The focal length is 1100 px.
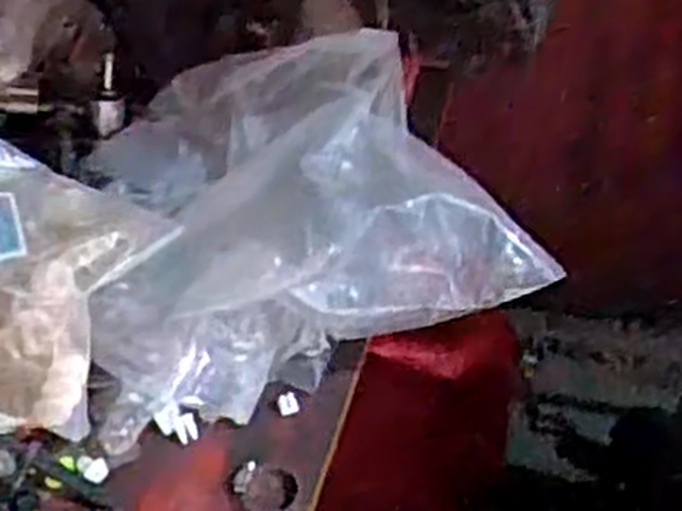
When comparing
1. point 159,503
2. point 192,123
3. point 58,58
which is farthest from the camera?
point 58,58

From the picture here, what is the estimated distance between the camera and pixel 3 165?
0.635m

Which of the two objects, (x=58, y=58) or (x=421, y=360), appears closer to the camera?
(x=58, y=58)

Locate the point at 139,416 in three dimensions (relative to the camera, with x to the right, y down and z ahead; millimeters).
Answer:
(-115, 92, 620)

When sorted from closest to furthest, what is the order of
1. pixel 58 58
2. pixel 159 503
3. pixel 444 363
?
1. pixel 159 503
2. pixel 58 58
3. pixel 444 363

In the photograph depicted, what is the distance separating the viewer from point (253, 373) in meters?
0.631

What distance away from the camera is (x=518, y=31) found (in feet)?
2.935

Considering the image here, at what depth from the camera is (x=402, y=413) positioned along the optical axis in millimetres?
1201

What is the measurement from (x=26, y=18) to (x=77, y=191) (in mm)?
126

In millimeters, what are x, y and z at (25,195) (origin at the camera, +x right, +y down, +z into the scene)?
(-180, -34, 618)

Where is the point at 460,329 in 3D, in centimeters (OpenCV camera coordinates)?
(12.2, 7.6, 113.3)

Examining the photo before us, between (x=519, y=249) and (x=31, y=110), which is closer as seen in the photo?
(x=519, y=249)

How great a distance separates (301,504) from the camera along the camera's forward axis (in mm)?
603

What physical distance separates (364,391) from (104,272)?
655 mm

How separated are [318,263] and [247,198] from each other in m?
0.089

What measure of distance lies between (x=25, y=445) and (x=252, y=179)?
0.649 ft

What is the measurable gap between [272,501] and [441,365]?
52.8 cm

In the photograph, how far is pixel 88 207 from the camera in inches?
24.36

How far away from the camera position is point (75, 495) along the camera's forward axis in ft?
1.961

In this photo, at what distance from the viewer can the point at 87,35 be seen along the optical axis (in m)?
0.747

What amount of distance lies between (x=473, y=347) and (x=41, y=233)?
0.630 m

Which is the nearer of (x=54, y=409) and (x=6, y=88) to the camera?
(x=54, y=409)

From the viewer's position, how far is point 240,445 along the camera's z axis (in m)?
0.622
